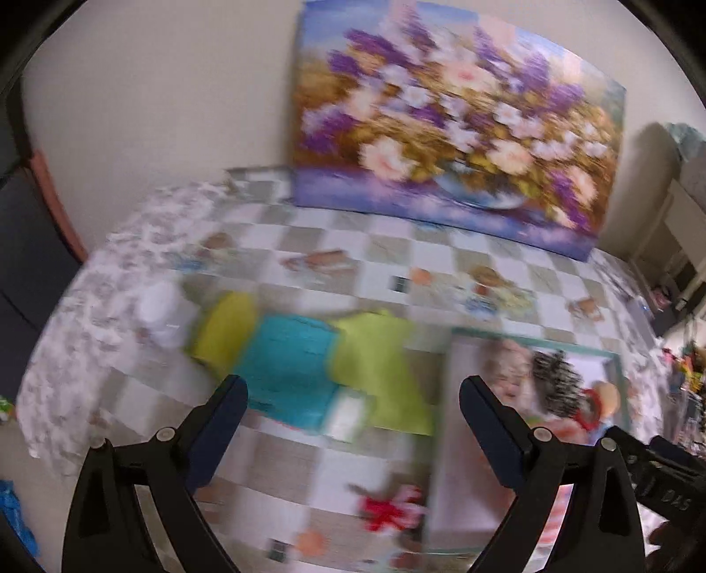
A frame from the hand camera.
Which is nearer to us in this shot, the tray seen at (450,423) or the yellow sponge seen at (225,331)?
the yellow sponge
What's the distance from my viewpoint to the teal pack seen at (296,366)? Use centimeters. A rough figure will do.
about 19 cm
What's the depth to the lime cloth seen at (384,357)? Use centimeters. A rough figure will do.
about 28 cm
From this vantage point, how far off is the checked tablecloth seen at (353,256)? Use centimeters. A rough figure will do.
about 38 cm
